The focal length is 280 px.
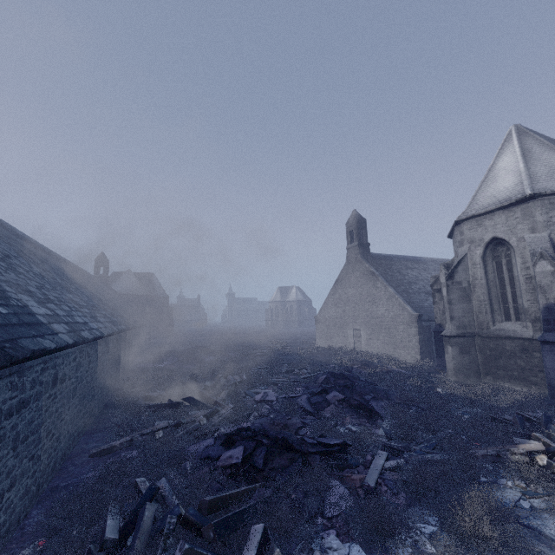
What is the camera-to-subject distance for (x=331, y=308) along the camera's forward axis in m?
28.3

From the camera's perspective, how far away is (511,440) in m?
6.43

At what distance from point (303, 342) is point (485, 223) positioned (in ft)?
80.5

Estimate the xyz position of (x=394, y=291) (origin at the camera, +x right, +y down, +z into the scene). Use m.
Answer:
(8.74, 1.07, 20.80)

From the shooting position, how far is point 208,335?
55375 mm

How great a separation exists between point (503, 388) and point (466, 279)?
453cm

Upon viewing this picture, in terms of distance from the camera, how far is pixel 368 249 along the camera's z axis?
2544 cm

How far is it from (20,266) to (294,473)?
10123mm

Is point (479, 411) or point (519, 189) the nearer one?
point (479, 411)

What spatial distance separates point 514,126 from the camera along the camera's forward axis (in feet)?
44.1

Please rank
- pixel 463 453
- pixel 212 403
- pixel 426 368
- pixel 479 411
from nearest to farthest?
pixel 463 453, pixel 479 411, pixel 212 403, pixel 426 368

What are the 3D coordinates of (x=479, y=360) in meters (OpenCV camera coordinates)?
(8.68, 3.55, 11.89)

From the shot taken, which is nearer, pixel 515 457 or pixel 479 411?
pixel 515 457

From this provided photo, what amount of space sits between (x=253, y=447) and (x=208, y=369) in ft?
41.4

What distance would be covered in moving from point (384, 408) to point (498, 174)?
11.7 meters

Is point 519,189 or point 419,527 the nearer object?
point 419,527

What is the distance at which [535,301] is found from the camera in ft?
34.2

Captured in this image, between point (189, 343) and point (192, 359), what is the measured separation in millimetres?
17661

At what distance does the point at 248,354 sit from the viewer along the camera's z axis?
23703 millimetres

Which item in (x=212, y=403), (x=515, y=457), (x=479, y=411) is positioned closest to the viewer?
(x=515, y=457)

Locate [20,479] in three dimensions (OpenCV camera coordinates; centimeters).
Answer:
(-425, 333, 458)

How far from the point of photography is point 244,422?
8.16 metres

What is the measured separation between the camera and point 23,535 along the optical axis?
440 cm
